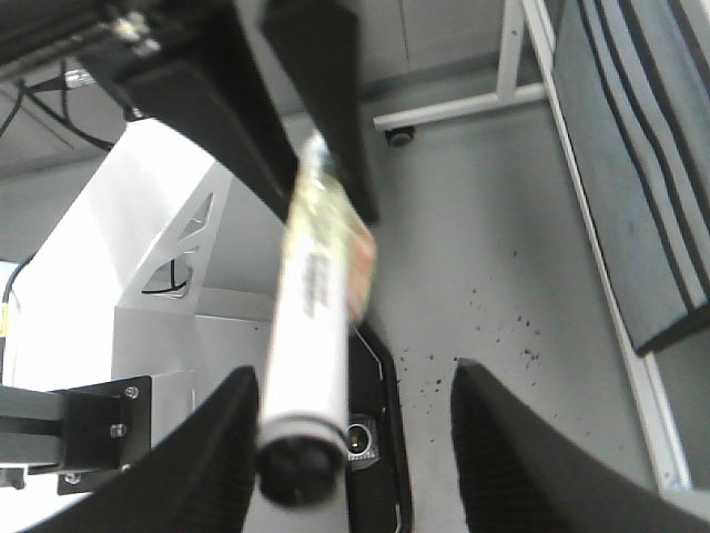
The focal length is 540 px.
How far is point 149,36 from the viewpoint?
0.376 ft

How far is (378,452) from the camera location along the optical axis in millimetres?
877

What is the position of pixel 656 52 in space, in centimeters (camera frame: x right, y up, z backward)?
(24.0, 16.3, -44.3)

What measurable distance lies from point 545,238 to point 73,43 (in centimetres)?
106.6

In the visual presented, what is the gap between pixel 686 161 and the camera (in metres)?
0.425

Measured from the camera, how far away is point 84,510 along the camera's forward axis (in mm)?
66

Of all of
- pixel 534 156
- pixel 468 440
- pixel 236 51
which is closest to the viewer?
pixel 468 440

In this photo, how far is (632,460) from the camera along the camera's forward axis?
94.4 cm

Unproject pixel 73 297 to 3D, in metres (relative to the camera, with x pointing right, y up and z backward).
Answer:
(-0.262, -0.039, -0.502)

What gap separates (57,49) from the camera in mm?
120

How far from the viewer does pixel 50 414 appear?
12.40 inches

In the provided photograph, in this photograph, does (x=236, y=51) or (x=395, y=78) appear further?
(x=395, y=78)

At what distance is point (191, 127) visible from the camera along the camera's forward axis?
13.2cm

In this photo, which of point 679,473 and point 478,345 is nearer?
point 679,473

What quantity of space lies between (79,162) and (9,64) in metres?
1.428

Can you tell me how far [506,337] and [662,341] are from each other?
1.705 ft

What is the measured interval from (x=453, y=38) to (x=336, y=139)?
99.5 centimetres

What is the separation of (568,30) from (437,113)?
52.6 cm

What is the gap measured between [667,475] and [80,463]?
1.866ft

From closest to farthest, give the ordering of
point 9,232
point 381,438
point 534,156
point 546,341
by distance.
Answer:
point 381,438 → point 546,341 → point 534,156 → point 9,232

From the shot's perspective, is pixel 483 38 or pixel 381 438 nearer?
pixel 381 438

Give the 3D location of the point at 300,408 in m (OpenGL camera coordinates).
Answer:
(-0.009, -0.024, -0.084)

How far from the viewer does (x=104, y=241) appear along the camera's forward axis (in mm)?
483
